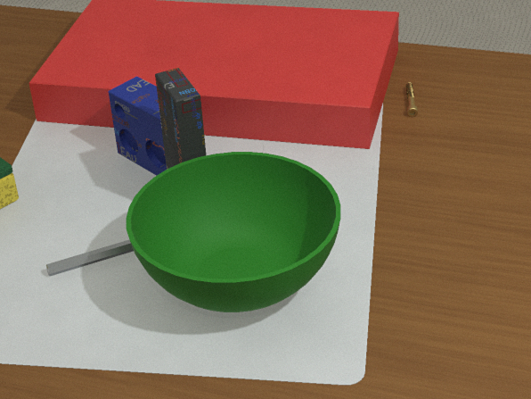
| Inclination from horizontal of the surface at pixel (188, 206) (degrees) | 60 |
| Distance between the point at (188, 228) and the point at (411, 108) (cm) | 20.7 |
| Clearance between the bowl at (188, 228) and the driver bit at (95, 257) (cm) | 2.2 |
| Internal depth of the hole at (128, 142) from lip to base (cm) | 0.5 |
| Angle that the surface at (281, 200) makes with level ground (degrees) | 60 |
